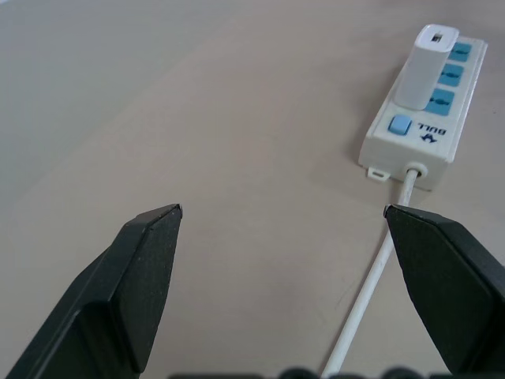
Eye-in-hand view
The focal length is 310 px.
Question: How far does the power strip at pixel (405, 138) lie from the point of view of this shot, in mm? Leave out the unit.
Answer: 221

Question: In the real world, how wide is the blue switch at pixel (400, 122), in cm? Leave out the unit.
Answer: 1.3

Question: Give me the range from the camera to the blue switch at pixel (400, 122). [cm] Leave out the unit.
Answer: 22.5

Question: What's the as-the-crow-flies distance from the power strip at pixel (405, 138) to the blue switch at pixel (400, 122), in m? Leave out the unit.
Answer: 0.013

